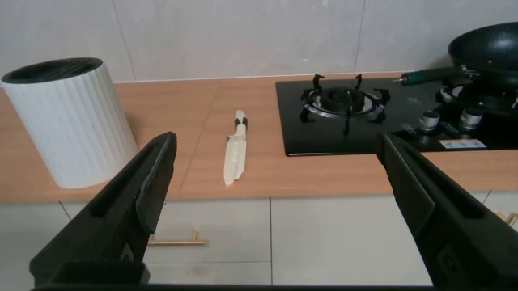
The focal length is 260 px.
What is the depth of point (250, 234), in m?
0.574
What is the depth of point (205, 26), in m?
0.847
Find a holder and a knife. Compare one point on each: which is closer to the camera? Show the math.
Holder: pixel (73, 113), depth: about 41.0 cm
Knife: pixel (235, 149), depth: about 50.8 cm
Compare the depths: 41.0 < 50.8
Answer: holder
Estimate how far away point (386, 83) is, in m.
0.751
